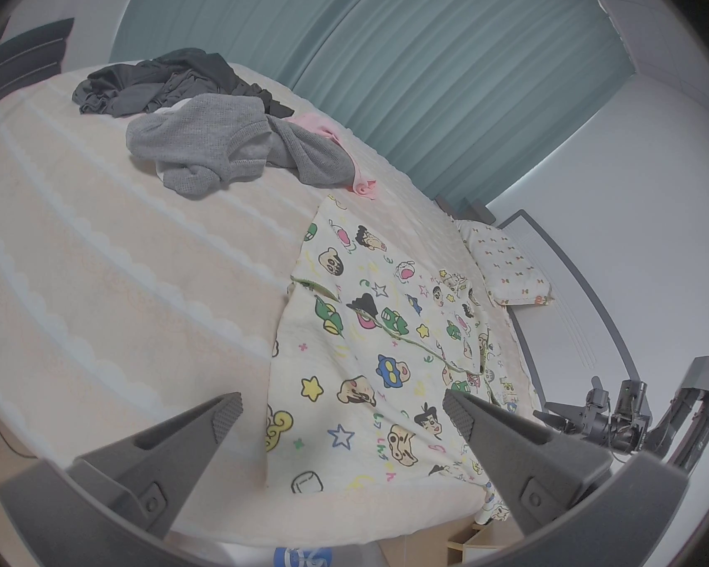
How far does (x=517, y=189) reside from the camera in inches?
55.80

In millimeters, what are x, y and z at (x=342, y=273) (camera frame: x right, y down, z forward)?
(-17, -14, 290)

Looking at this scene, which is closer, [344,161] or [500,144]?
[344,161]

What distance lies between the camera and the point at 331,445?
152mm

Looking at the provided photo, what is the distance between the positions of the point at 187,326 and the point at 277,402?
9.3 centimetres

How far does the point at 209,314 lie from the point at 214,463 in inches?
4.46

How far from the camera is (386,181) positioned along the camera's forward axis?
0.811 metres

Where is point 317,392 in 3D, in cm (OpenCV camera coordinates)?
(-3.2, 9.7, 17.6)

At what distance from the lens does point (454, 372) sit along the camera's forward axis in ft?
1.112

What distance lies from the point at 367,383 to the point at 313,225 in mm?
216

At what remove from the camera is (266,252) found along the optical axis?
233 millimetres

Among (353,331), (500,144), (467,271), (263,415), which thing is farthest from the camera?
(500,144)

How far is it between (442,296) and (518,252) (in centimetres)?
107.3

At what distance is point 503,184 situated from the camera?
4.890 feet

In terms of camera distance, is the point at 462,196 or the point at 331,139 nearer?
the point at 331,139

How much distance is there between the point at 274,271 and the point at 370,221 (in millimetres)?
293

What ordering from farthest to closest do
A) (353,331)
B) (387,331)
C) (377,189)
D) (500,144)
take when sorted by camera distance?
(500,144)
(377,189)
(387,331)
(353,331)

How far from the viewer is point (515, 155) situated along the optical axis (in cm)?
128.7

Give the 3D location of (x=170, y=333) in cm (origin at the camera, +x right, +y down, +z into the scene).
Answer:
(-13.7, 3.6, 12.5)

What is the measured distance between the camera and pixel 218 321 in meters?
0.157

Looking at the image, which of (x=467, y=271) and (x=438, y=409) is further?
(x=467, y=271)

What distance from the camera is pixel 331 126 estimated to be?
43.8 cm

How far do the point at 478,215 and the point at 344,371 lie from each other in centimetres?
168.5
